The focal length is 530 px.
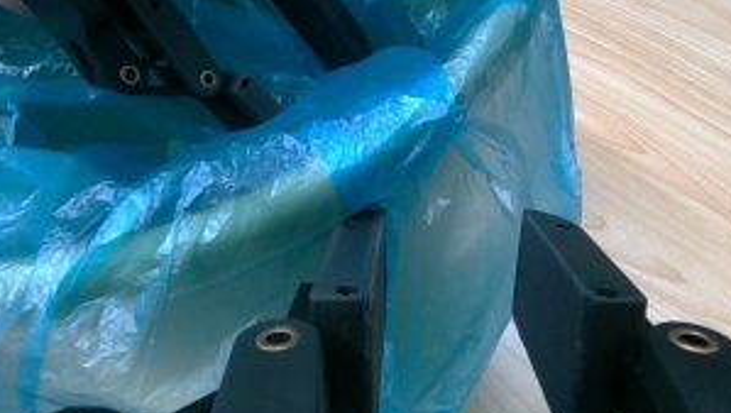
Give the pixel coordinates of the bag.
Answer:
[470, 218]

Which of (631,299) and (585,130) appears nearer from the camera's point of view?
(631,299)

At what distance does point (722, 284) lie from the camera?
0.268m

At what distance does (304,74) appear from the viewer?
0.213 metres

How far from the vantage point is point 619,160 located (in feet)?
1.070

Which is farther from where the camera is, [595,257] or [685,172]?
[685,172]

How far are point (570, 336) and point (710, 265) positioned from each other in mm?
255

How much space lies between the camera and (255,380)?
61 millimetres

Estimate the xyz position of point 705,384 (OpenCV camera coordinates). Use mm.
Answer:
(39, 20, 57)

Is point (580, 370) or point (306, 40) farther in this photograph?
point (306, 40)

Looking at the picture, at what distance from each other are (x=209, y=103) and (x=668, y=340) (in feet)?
0.456

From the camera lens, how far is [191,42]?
0.150 meters

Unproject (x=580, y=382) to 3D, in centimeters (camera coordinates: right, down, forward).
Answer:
(3.1, 2.5, 7.3)

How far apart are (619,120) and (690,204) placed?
0.246ft

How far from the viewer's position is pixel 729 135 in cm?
32.4

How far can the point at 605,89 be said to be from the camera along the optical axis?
364 mm

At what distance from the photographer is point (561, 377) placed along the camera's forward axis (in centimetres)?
7.9

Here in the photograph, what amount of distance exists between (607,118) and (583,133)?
0.022 m
